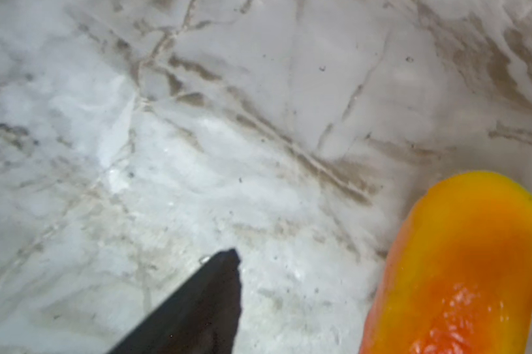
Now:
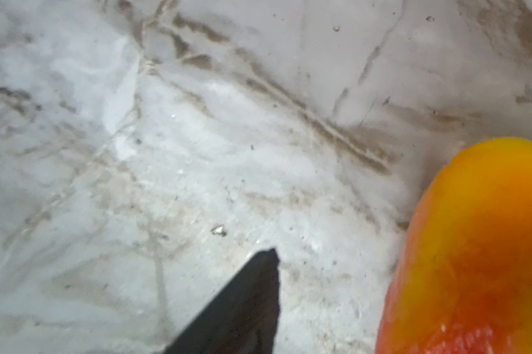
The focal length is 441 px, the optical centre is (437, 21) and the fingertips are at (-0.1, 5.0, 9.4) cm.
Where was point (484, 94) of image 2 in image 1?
[458, 129]
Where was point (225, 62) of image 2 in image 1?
[217, 100]
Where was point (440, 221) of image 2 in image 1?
[416, 249]
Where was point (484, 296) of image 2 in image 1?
[455, 319]
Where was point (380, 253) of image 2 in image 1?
[360, 281]
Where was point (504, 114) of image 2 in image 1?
[477, 148]
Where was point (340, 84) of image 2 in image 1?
[325, 120]
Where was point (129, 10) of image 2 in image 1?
[127, 50]
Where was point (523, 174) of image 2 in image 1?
[494, 204]
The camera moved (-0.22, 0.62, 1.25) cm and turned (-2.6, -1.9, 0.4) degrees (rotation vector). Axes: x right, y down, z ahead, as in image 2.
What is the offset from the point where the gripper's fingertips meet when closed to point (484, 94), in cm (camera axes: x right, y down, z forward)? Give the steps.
In image 1: (458, 129)
Lens distortion: small, but non-square pixels can throw off triangulation
Depth ≈ 14.1 cm
Right of the camera = (x - centre x) * depth / focal length = (484 - 437) * 14.1 / 441 = 1.5 cm
Down from the camera = (y - centre y) * depth / focal length = (94 - 21) * 14.1 / 441 = 2.3 cm
Offset = (right, down, depth) - fingertips = (1.5, 2.3, 14.1) - (-0.1, 5.0, 9.4) = (1.6, -2.7, 4.7) cm
Between the fingers? no
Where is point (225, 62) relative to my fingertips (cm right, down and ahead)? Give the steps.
In image 1: (217, 100)
Lens distortion: small, but non-square pixels can throw off triangulation
Depth ≈ 13.4 cm
Right of the camera = (x - centre x) * depth / focal length = (225 - 437) * 13.4 / 441 = -6.4 cm
Down from the camera = (y - centre y) * depth / focal length = (62 - 21) * 13.4 / 441 = 1.2 cm
Offset = (right, down, depth) - fingertips = (-6.4, 1.2, 13.4) - (-0.1, 5.0, 9.4) = (-6.3, -3.8, 4.0) cm
Between the fingers? no
